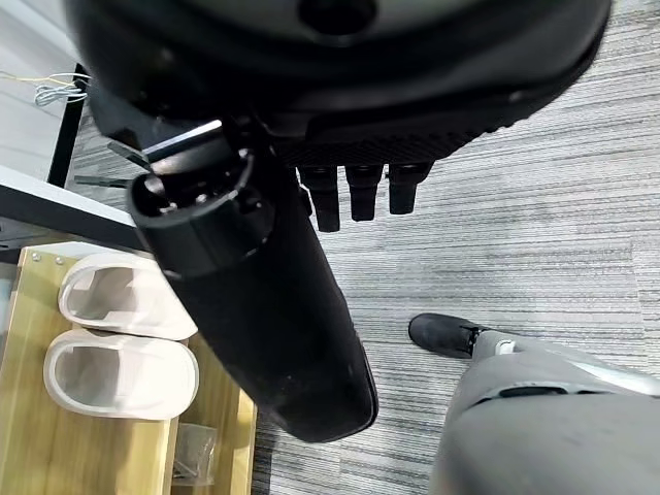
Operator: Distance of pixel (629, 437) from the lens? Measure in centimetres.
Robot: Approximately 8.6cm
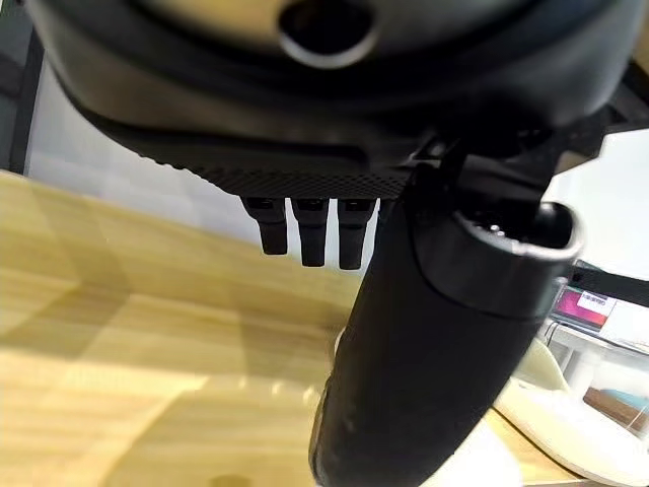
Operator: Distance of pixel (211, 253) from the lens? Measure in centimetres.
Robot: Approximately 30.1cm
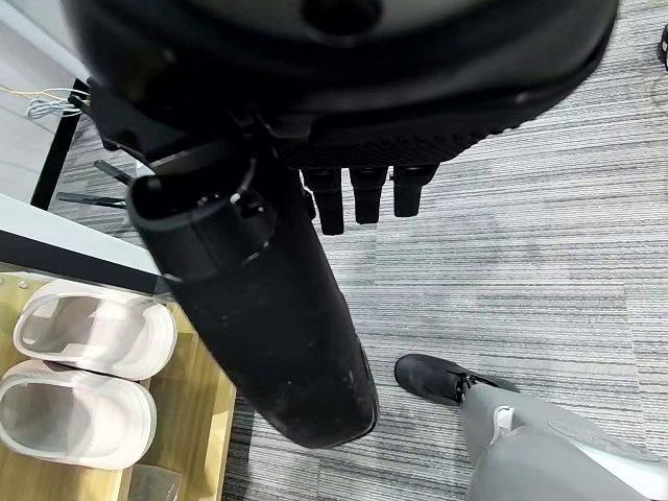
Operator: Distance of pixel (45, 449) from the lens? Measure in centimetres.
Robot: Approximately 32.3cm
